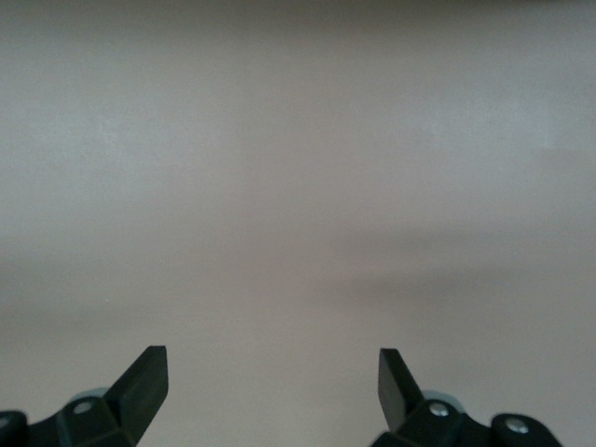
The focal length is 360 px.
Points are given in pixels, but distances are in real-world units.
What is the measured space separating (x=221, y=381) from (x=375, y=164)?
0.426m

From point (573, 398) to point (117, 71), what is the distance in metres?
0.909

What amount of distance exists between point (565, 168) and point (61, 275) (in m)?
0.803

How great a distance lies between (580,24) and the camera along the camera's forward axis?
21.21 inches

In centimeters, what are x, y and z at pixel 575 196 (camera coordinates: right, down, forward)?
(44.2, -4.5, 57.4)

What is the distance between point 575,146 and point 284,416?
2.104 ft

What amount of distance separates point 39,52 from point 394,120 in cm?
51.7

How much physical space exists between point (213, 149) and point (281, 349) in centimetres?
33.2

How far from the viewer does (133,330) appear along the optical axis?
0.564 m

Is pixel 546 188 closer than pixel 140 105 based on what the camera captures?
No

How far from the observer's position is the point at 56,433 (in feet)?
0.319

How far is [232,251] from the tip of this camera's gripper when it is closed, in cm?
40.4

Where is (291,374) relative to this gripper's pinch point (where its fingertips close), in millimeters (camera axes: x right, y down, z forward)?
(-3, 186, 425)

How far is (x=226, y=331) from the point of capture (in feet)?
1.880

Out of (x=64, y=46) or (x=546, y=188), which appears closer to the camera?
(x=64, y=46)

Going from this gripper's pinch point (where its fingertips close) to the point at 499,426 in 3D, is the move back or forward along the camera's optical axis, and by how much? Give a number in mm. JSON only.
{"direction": "back", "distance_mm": 68}

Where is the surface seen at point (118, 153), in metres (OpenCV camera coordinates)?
(-0.267, -0.106, 0.527)

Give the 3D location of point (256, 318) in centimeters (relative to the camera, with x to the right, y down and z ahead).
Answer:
(-7.0, 14.9, 57.3)

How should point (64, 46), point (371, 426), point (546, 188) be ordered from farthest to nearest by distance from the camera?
point (371, 426), point (546, 188), point (64, 46)

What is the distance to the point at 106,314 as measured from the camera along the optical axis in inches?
21.96

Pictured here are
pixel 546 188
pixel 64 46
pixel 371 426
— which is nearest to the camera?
pixel 64 46

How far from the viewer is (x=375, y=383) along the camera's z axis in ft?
1.965

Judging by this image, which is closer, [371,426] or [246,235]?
[246,235]

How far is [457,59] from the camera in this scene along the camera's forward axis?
53.5cm

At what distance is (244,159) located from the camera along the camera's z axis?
21.19 inches

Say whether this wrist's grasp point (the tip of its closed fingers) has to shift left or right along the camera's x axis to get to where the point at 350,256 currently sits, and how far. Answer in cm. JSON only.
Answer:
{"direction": "right", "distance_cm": 9.0}

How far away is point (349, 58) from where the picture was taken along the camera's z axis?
20.74 inches
